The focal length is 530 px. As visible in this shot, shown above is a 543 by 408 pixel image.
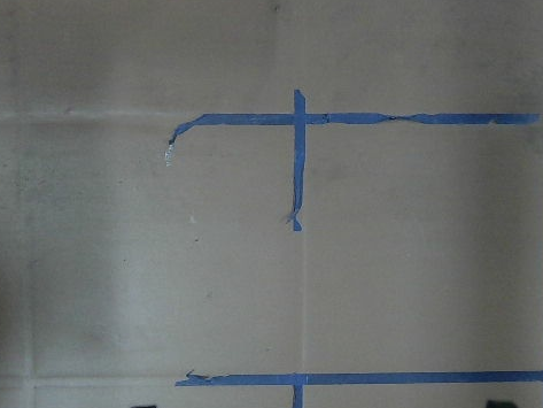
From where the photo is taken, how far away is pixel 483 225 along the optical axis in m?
0.49

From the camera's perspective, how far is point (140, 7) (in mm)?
486

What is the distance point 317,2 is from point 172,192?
0.21 m

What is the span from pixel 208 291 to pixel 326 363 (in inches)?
5.10

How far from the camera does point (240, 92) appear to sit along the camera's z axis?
19.22 inches

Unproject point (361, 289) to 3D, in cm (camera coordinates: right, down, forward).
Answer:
(8.3, 7.9, 49.3)

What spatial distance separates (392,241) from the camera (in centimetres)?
49.3

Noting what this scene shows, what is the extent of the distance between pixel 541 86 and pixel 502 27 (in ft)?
0.21

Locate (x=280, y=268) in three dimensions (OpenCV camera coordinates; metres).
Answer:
(0.009, 0.060, 0.492)

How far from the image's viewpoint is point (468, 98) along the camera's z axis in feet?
1.61

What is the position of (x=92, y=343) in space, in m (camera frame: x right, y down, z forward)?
(-0.165, 0.128, 0.491)

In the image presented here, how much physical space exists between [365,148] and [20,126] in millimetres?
313

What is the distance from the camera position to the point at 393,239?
493 millimetres

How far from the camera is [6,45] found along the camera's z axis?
48.5 centimetres

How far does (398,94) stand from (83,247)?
0.32 meters

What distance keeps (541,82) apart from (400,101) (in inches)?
5.21

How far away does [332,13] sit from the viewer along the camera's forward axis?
1.601 ft

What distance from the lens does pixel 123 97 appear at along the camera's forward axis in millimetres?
487
